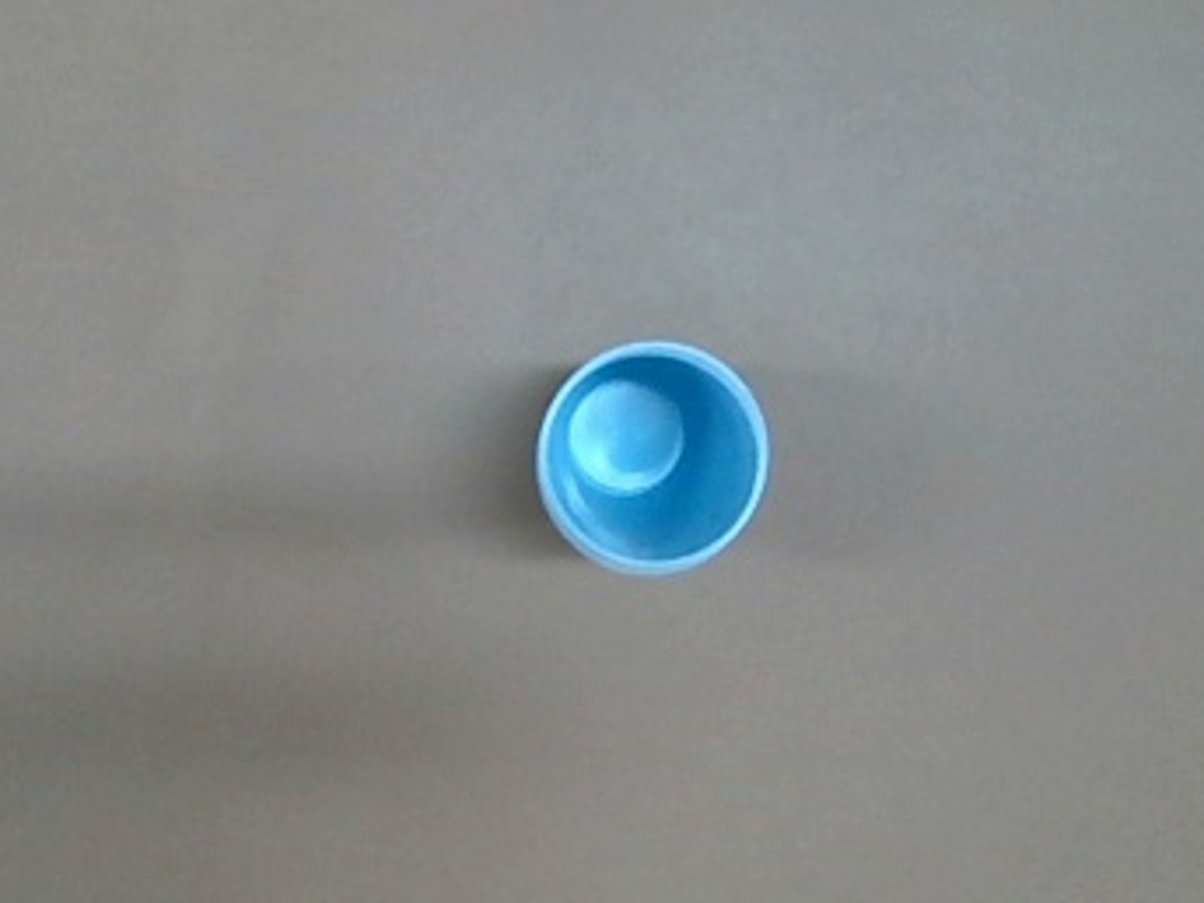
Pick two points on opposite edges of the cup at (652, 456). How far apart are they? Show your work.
Actual span: about 8.8 cm
Edges: (652, 344), (652, 572)
Apparent span = 572 - 344 = 228 px
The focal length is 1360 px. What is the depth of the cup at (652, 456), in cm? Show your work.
Distance from the camera = focal length * actual span / apparent span = 1360 * 8.8 / 228 = 52.5 cm
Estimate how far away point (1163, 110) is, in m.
0.546
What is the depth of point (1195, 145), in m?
0.547
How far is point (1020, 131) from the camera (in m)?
0.548
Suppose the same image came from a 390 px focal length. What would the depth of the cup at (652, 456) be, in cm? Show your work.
Distance from the camera = focal length * actual span / apparent span = 390 * 8.8 / 228 = 15.1 cm
